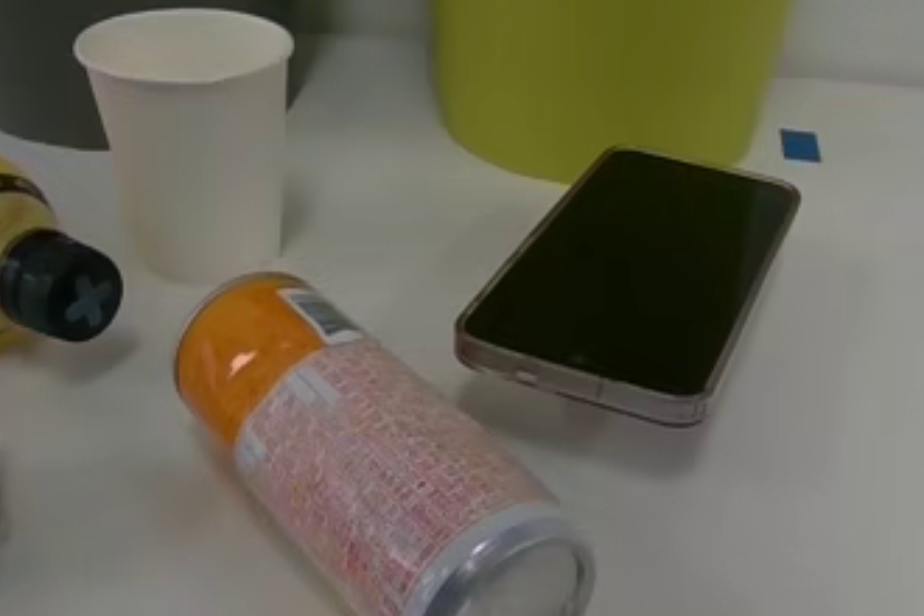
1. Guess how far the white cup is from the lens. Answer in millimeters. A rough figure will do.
The depth is 362 millimeters.
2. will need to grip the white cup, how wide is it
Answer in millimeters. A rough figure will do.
The white cup: about 59 millimeters.
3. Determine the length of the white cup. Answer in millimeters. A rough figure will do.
98 millimeters end to end.
